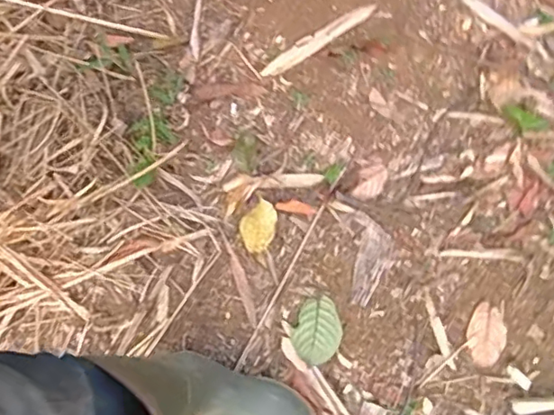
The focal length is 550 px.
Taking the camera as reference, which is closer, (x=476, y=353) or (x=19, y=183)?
(x=476, y=353)

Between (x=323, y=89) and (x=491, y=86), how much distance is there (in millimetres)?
321

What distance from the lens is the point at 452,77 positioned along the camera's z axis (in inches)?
38.68

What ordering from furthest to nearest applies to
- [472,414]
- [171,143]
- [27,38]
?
[27,38]
[171,143]
[472,414]

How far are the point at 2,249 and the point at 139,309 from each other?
24.3cm

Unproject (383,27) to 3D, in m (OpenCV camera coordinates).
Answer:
(0.207, -0.352, 1.025)

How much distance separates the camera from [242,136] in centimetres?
104.0

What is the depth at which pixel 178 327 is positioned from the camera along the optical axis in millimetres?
973

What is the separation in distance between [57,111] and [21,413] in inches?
28.38

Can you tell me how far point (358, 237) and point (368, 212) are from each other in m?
0.048

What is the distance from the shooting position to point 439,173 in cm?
95.8

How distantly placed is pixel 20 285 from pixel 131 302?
183mm

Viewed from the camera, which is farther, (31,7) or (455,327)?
(31,7)

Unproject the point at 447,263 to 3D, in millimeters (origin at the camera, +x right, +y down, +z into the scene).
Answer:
(289, 93, 921)

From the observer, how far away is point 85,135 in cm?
106.8

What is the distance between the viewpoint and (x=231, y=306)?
967mm

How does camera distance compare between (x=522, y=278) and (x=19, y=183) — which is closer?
(x=522, y=278)

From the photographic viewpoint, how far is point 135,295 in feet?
3.252

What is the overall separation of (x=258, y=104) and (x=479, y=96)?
0.421 metres

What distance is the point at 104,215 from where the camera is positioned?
1.026 metres

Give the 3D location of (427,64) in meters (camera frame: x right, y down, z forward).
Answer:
(0.286, -0.272, 0.996)

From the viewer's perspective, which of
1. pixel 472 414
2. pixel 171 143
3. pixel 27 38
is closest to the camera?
pixel 472 414

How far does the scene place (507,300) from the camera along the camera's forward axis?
2.928 feet
